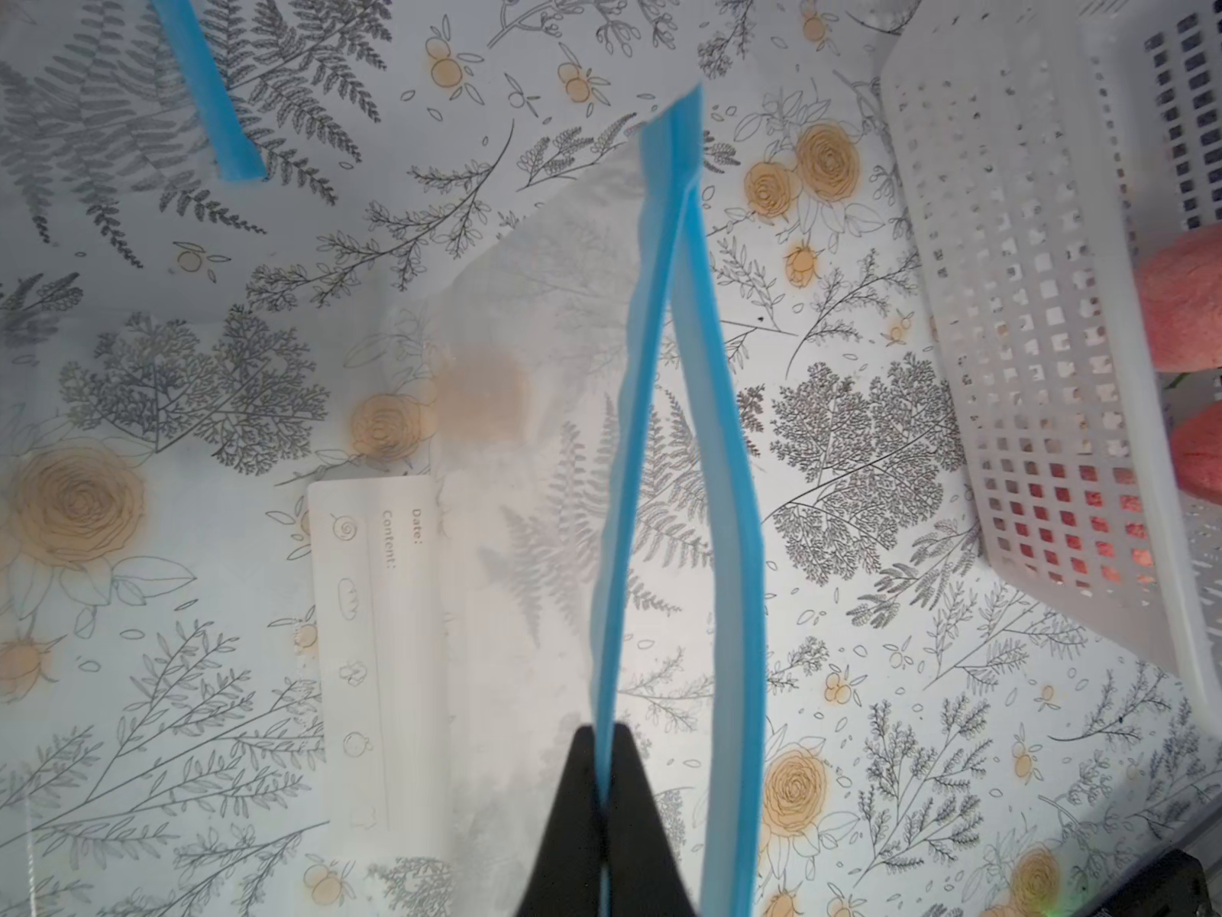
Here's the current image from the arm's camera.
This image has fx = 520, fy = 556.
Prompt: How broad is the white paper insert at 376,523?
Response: 4.7 cm

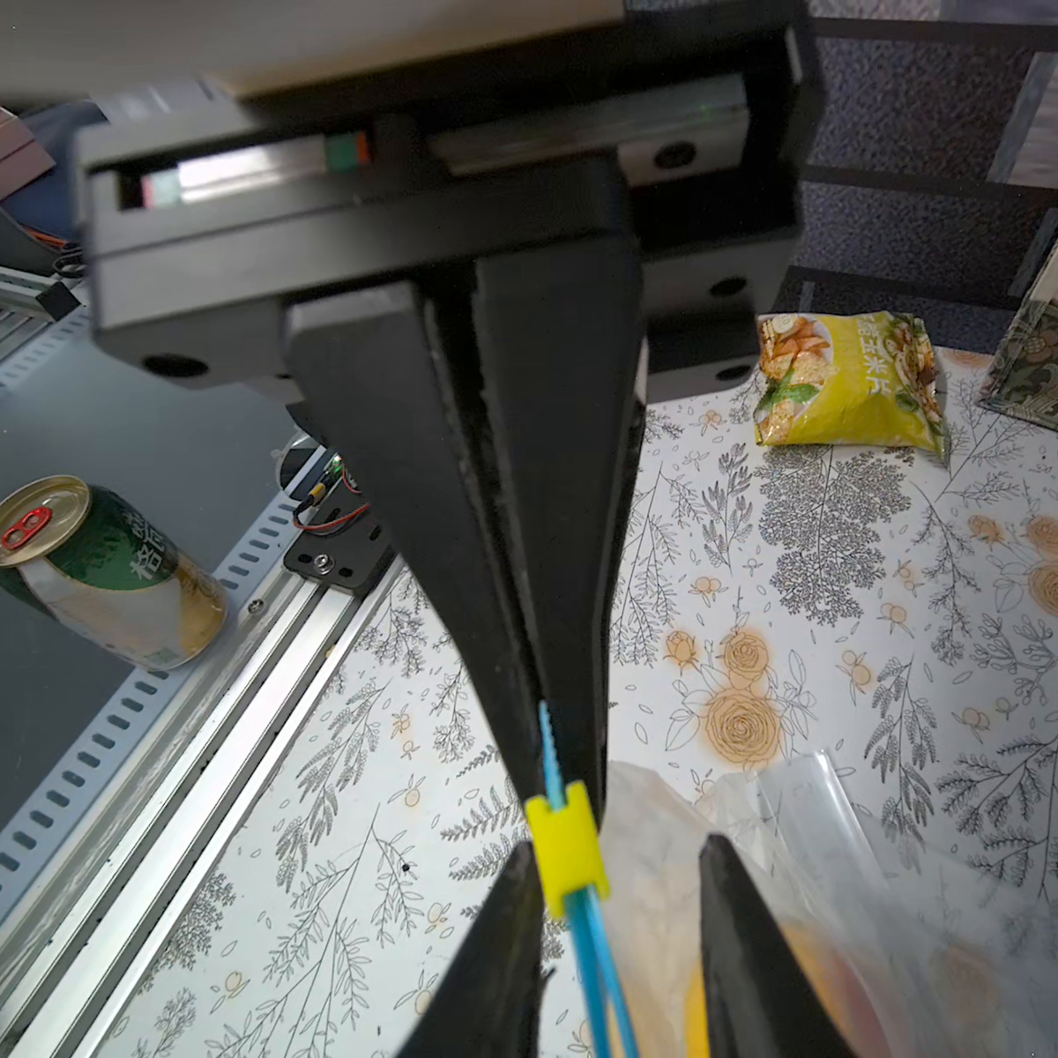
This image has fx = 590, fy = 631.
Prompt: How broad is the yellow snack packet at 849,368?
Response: 12.6 cm

